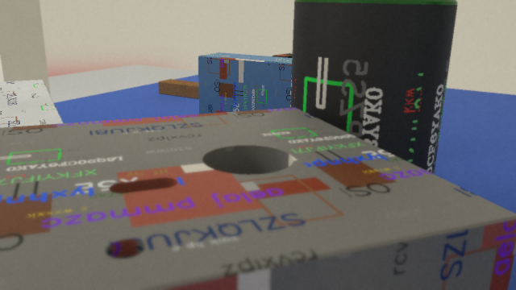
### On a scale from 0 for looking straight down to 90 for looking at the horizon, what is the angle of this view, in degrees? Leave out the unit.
73

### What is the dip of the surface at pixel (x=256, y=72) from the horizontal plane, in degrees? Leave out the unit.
90

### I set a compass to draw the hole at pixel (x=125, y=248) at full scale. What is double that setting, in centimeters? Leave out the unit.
0.7

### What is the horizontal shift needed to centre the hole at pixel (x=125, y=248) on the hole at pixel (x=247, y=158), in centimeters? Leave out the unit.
5.3

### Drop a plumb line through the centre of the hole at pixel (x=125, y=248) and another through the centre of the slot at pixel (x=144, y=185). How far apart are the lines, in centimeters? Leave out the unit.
2.9

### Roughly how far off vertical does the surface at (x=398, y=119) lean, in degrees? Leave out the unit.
0

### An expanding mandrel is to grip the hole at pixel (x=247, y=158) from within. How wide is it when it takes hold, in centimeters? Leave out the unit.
2.5

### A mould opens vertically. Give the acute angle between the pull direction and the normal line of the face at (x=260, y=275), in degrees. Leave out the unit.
90

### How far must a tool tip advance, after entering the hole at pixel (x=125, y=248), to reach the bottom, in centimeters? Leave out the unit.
0.3

